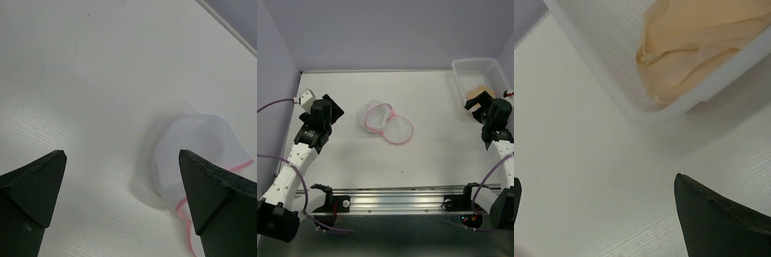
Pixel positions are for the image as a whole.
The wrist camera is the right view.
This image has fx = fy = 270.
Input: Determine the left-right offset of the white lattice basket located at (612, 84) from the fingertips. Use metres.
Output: right 0.012 m
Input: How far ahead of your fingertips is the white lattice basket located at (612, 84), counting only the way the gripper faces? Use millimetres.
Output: 137 mm
